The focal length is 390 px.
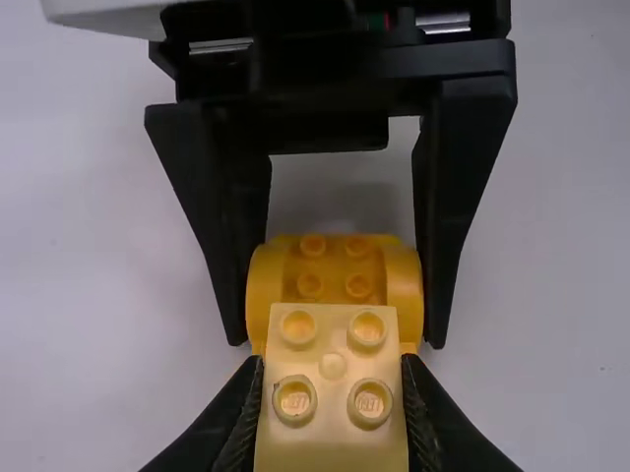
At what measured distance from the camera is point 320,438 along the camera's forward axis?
0.273ft

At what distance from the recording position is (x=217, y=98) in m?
0.107

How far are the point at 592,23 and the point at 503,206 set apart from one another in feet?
0.658

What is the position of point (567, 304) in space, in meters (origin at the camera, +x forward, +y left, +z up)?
(0.147, -0.094, -0.025)

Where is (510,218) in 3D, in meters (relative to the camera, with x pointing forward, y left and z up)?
(0.172, -0.084, 0.009)

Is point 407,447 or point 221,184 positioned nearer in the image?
point 407,447

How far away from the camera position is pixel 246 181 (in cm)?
13.5

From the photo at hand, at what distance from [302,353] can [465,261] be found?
9.3cm

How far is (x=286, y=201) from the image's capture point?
0.597 ft

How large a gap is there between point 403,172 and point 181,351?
12.8 cm

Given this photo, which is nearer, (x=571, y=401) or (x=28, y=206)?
(x=571, y=401)

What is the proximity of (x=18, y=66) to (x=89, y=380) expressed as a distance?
246mm

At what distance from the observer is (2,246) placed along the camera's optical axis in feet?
0.561

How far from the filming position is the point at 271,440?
0.083 meters

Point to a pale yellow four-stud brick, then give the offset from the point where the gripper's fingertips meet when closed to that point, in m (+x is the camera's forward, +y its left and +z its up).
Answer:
(332, 367), offset (-0.004, -0.002, 0.004)

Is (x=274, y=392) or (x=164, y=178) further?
(x=164, y=178)

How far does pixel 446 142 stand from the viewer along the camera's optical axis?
9.8 cm

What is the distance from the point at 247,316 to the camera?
0.123 metres
